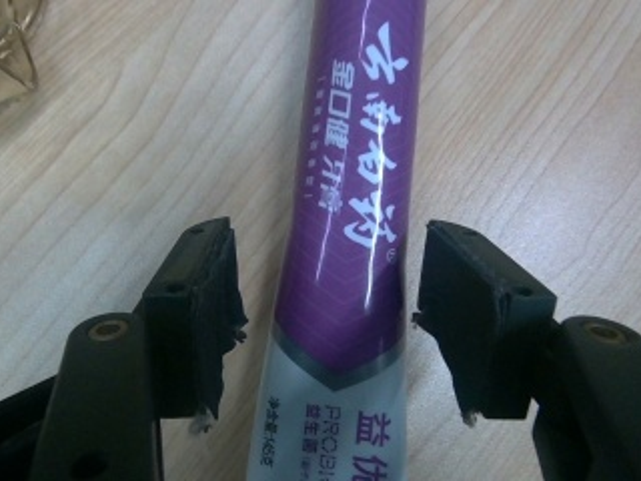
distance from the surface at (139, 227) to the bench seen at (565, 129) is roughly 13.1 cm
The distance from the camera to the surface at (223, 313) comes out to 8.6 cm.
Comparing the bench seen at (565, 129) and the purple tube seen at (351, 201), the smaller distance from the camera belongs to the purple tube.
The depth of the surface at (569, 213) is 13.3 cm.
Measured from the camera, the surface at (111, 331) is 6.9 cm away.
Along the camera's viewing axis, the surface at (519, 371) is 7.5 cm out.
